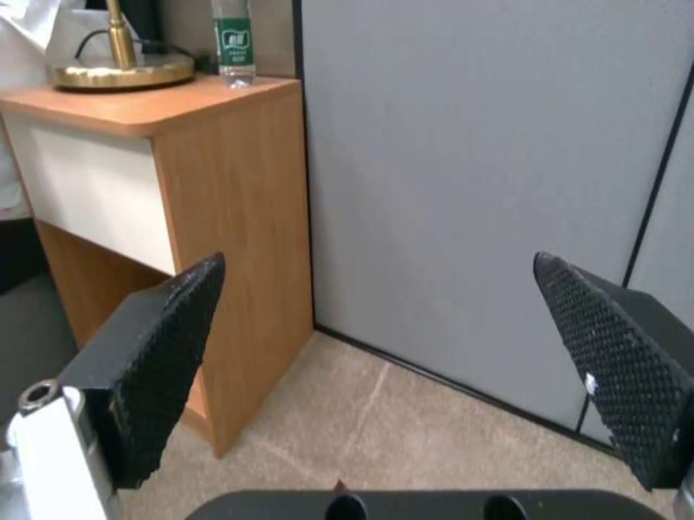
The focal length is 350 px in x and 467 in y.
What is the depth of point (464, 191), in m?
0.586
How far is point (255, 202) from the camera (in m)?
0.595
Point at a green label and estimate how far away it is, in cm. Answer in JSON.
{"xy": [235, 45], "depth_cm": 57.8}
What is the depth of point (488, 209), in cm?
57.7
